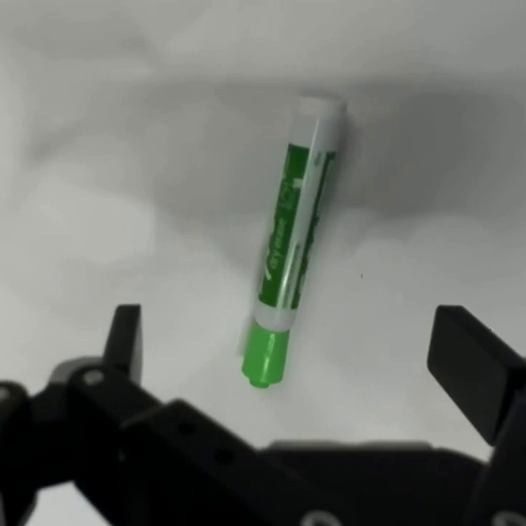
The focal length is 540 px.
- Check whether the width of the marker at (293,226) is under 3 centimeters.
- Yes
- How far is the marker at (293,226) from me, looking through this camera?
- 21.4 centimeters
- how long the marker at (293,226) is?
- 12.4 centimeters
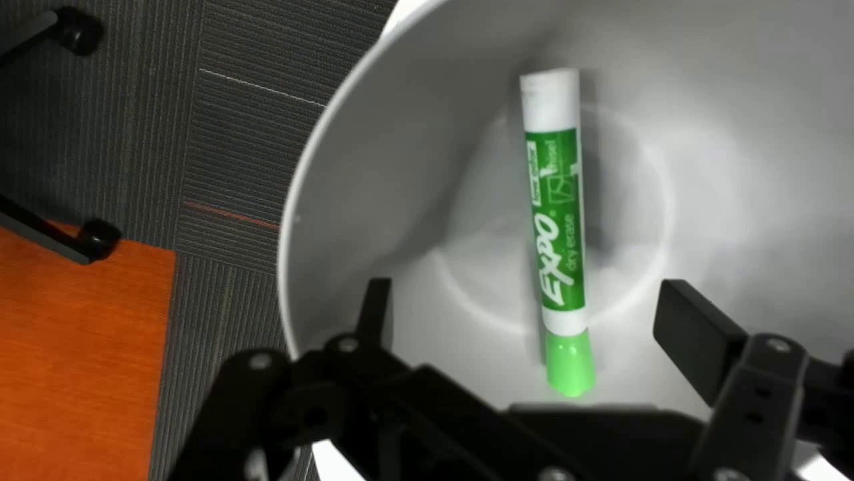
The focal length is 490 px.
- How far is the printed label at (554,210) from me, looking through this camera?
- 16.3 centimeters
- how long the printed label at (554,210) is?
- 6.3 centimeters
